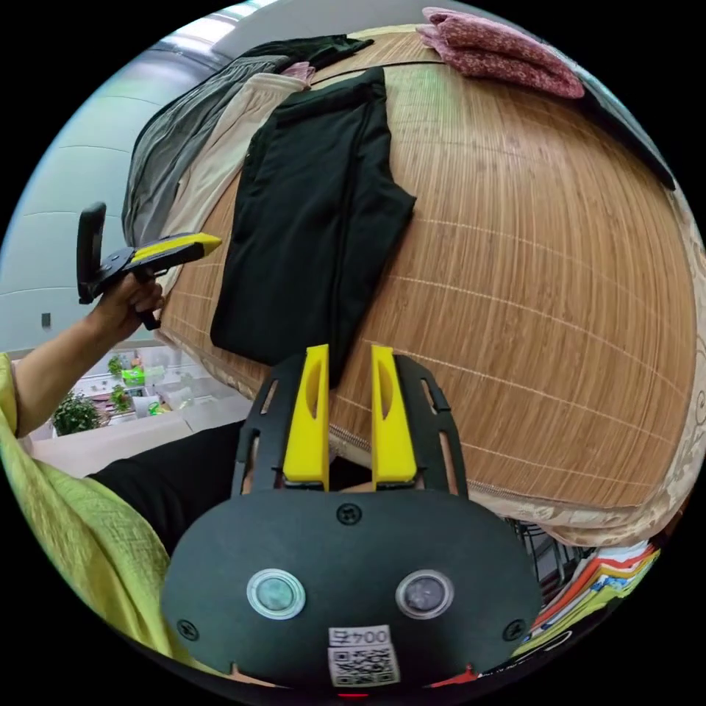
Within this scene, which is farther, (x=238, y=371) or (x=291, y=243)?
(x=238, y=371)

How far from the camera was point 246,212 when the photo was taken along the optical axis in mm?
222

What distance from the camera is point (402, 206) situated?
0.139 m

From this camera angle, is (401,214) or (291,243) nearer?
(401,214)

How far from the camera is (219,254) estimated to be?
11.04 inches

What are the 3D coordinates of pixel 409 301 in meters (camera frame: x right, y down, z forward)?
(0.047, -0.045, 0.161)

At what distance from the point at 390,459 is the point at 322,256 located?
177 mm

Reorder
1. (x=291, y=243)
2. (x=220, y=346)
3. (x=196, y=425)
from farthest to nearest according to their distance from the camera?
(x=196, y=425) > (x=220, y=346) > (x=291, y=243)

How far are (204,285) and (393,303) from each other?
339mm

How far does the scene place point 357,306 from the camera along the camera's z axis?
0.549 feet

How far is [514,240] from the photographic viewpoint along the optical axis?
0.121 meters

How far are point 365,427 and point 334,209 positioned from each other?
8.14 inches

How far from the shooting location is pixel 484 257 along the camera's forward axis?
0.438ft

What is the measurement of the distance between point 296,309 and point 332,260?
0.059 metres

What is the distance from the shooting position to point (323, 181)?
17.0 cm

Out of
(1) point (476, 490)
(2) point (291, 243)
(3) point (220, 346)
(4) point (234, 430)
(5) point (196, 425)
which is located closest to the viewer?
(1) point (476, 490)

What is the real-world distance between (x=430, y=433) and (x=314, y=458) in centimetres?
4.3

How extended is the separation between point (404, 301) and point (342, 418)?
120mm

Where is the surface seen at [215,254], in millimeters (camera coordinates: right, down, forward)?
(-239, -180, 286)

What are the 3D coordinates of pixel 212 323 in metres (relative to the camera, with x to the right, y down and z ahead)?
(-0.196, -0.047, 0.247)

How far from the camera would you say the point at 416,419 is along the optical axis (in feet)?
0.250

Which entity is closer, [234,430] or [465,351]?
[465,351]

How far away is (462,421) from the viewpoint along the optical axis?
5.75 inches
